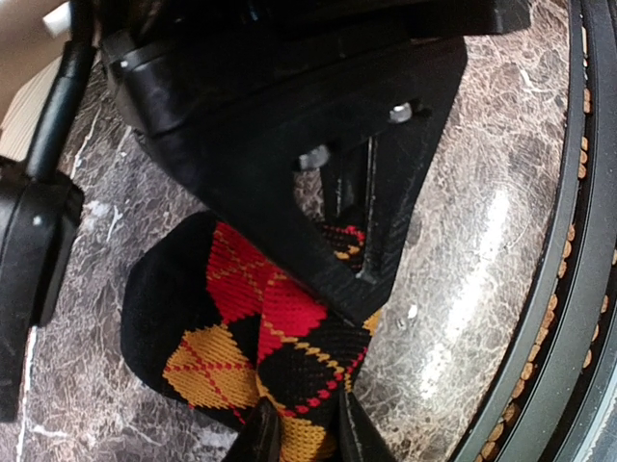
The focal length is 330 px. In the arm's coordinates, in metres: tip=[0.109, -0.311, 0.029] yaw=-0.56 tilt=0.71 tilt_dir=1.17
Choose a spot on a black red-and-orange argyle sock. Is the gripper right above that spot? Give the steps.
Black red-and-orange argyle sock: at (222, 332)
Where the gripper would land: (307, 404)
Offset right in the image ~ -0.030 m
Offset up in the image ~ 0.022 m
Image right, in the arm's axes = (cos(yaw), sin(yaw)) = (cos(-0.56), sin(-0.56)) = (0.847, -0.531)
Image up, in the arm's axes = (-sin(yaw), cos(yaw)) = (0.531, 0.847)
Move = offset right * image right + offset up * image up = -0.030 * (0.847, -0.531) + 0.022 * (0.531, 0.847) = (-0.014, 0.035) m
Goal = tip + move = (0.109, -0.311) + (-0.014, 0.035) = (0.095, -0.276) m
Length of the move = sqrt((-0.014)**2 + 0.035**2) = 0.038 m
Lined up (within 0.02 m)? 0.038 >= 0.02, so no
